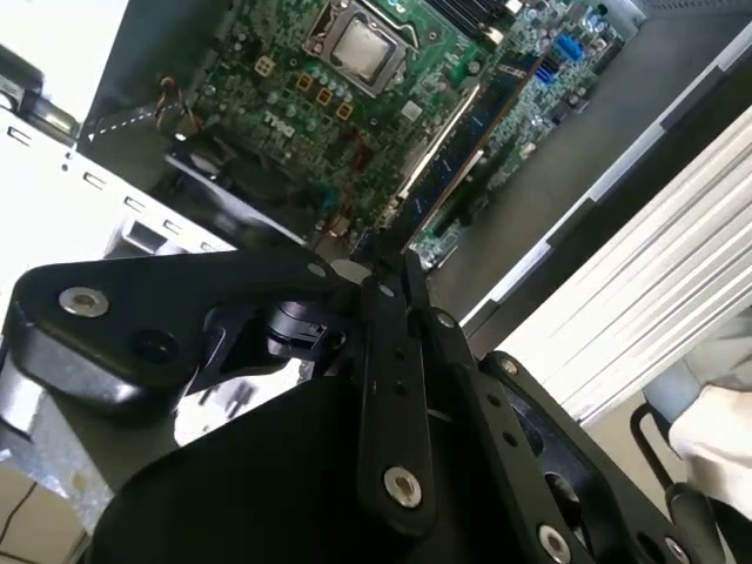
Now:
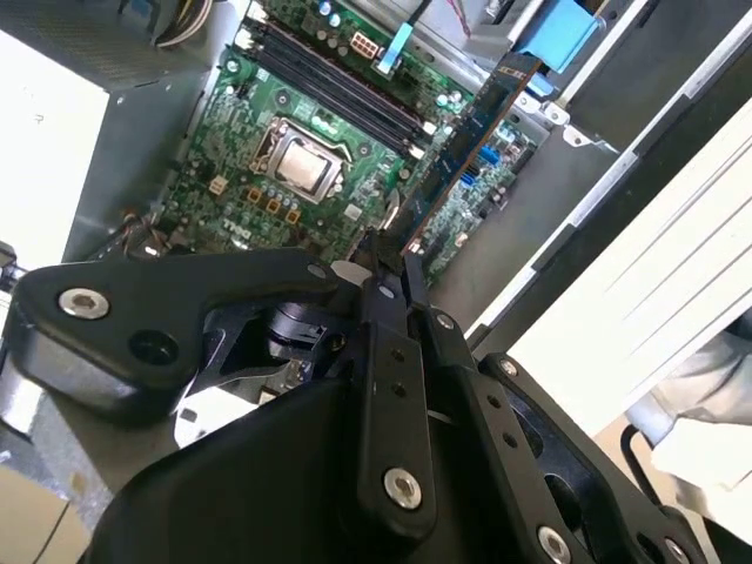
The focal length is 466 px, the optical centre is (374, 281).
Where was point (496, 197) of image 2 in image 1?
[573, 100]
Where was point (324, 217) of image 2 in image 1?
[379, 116]
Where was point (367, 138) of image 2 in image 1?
[438, 19]
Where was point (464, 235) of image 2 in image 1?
[531, 145]
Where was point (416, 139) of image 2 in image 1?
[497, 20]
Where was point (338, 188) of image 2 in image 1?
[399, 80]
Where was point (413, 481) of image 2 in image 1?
on the gripper
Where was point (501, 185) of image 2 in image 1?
[579, 86]
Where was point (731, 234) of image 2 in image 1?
out of view
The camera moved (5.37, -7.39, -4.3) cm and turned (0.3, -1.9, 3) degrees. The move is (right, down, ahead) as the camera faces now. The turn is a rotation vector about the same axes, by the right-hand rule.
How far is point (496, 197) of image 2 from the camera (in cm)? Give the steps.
In image 1: (573, 100)
Lens distortion: small
With the camera's turn undone = (573, 100) rotated by (-0.3, 1.9, -3) degrees = (581, 90)
Disparity in y = 90 - 197 = -107 px
Pixels from centre = 90 - 281 = -191 px
Depth = (focal length * move down - pixels from centre * move ahead) / disparity = (466 * (-7.39) - (-191) * (-4.3)) / (-107) = (-3443.74 - 821.3) / (-107) = -4265.04 / (-107) = 39.9 cm
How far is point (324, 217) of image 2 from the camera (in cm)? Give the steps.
In image 1: (379, 116)
Lens distortion: small
With the camera's turn undone = (379, 116) rotated by (-0.3, 1.9, -3) degrees = (386, 118)
Disparity in y = 118 - 217 = -99 px
Pixels from centre = 118 - 281 = -163 px
Depth = (focal length * move down - pixels from centre * move ahead) / disparity = (466 * (-7.39) - (-163) * (-4.3)) / (-99) = (-3443.74 - 700.9) / (-99) = -4144.64 / (-99) = 41.9 cm
